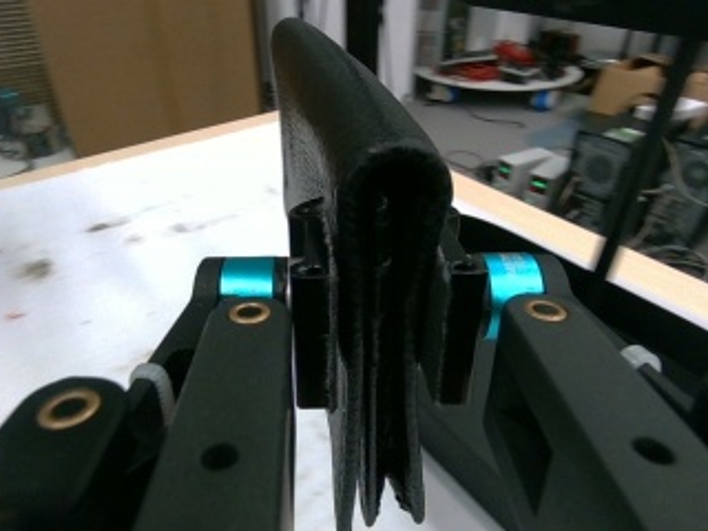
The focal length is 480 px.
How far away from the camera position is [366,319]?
0.087 m

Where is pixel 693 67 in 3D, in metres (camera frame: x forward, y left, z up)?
(0.212, -0.146, 0.085)

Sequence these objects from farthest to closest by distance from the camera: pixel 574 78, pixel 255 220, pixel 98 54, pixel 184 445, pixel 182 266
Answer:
pixel 574 78 → pixel 98 54 → pixel 255 220 → pixel 182 266 → pixel 184 445

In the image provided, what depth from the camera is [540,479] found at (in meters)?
0.070

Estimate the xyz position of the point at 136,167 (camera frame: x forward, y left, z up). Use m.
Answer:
(0.507, 0.236, 0.106)

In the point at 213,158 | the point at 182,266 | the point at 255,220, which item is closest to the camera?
the point at 182,266

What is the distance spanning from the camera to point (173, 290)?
33.5 centimetres

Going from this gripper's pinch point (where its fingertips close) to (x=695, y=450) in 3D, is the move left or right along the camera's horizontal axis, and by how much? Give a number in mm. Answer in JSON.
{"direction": "right", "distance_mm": 32}

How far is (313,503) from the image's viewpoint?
213 millimetres

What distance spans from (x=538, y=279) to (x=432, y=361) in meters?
0.024

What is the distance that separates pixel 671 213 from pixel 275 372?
1.705 meters

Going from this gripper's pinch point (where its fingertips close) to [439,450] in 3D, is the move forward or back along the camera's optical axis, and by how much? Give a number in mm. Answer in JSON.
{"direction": "forward", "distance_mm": 110}

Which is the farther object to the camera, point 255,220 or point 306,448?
point 255,220

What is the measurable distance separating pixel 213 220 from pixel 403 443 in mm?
355

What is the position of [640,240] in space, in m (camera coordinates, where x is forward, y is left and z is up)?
(1.552, -0.901, 0.080)

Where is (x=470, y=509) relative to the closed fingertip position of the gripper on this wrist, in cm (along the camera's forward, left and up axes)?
(9.9, -4.7, -10.1)

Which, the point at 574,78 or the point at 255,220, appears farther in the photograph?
the point at 574,78

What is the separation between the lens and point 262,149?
1.794ft

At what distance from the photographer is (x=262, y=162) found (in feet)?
1.693

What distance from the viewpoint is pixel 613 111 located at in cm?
224.6

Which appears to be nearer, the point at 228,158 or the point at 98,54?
the point at 228,158

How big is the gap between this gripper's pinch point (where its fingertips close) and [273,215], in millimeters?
324

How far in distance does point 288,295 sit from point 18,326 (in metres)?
0.304

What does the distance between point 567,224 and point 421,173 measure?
39.7cm

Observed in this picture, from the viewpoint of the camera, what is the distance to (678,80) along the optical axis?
21.7 cm

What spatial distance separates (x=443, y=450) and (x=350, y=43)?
128.9cm

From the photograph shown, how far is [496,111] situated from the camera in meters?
2.598
